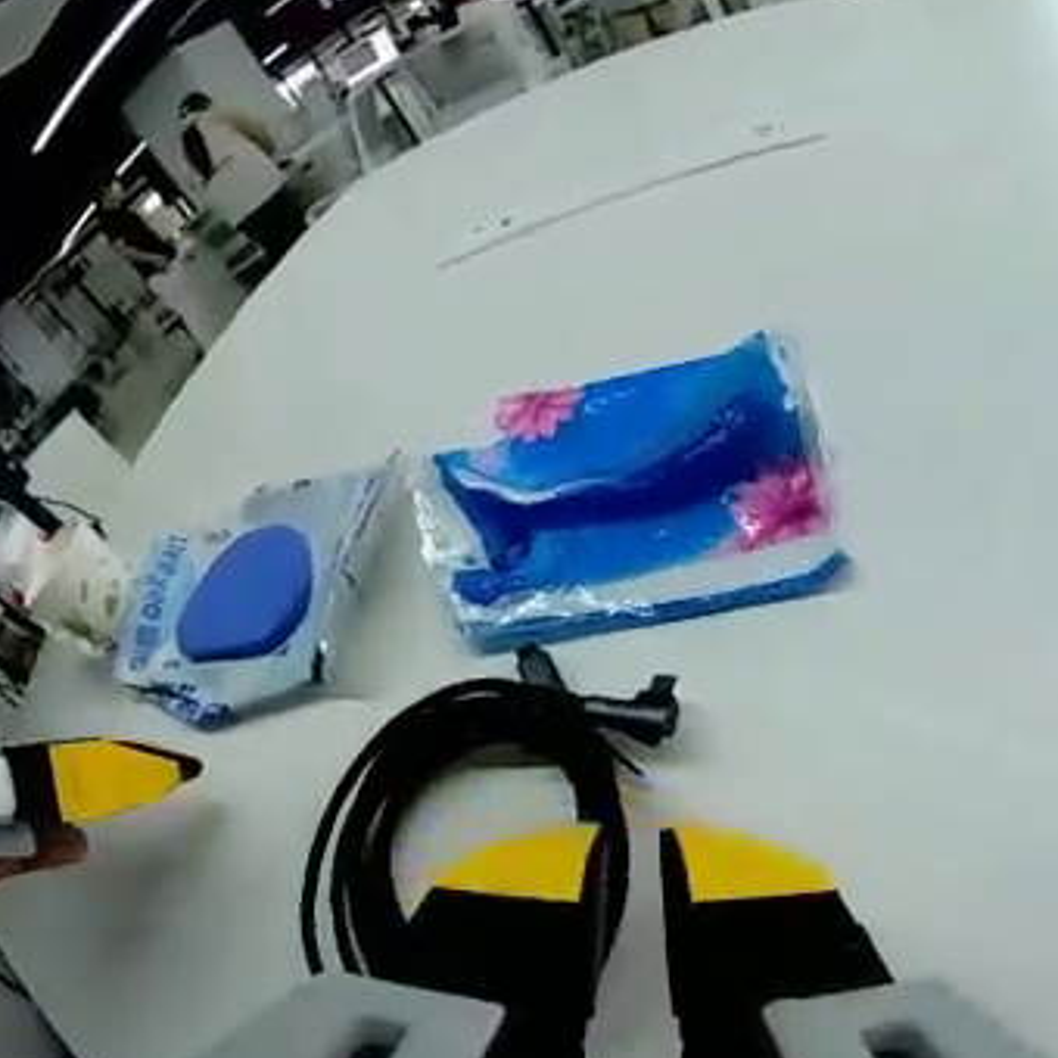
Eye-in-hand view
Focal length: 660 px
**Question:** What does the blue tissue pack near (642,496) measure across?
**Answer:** ~13.5 cm

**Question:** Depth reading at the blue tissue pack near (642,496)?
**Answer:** ~20.7 cm

